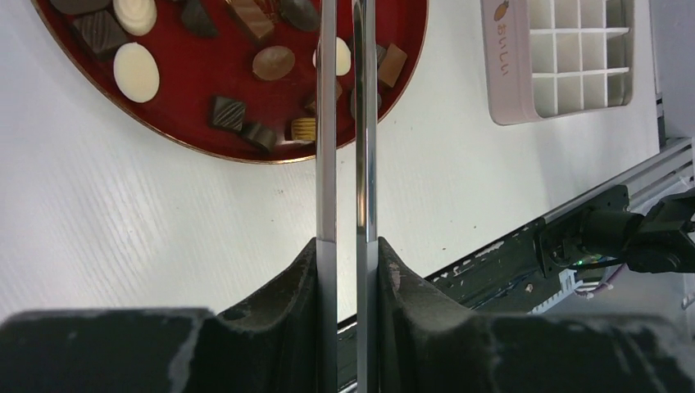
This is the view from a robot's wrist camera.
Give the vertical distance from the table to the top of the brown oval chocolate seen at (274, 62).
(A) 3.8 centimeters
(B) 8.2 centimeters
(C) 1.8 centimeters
C
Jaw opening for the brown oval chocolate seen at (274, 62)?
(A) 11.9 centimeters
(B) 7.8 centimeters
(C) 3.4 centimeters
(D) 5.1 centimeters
C
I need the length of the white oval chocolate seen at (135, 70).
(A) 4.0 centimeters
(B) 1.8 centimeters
A
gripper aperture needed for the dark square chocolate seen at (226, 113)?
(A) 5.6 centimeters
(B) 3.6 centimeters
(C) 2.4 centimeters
C
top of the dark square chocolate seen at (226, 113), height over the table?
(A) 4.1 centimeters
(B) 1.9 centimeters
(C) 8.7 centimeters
B
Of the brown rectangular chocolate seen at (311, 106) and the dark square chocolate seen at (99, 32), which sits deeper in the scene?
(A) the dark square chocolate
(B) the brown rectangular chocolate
B
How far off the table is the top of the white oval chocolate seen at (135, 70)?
2.0 centimeters.
